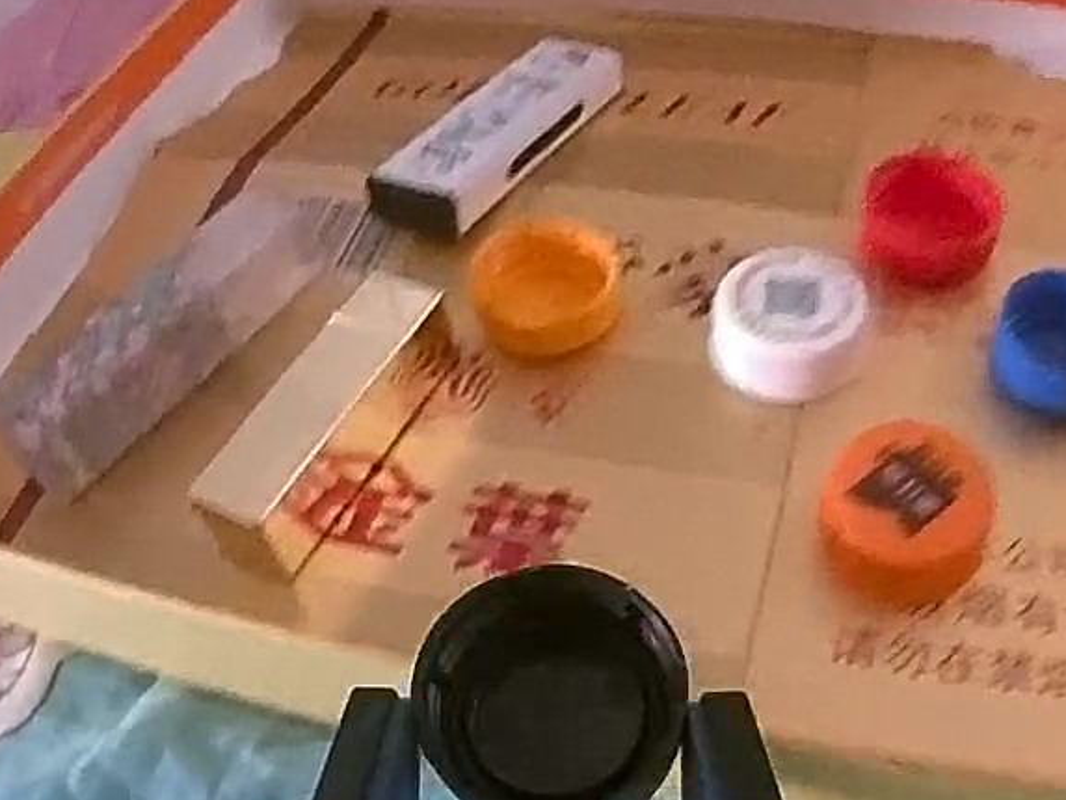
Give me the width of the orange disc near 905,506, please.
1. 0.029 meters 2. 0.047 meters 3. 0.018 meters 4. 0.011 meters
1

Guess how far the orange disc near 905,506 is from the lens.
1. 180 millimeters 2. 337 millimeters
1

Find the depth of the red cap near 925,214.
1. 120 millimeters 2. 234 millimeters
2

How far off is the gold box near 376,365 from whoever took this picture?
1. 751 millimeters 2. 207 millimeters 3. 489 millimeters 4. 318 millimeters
2

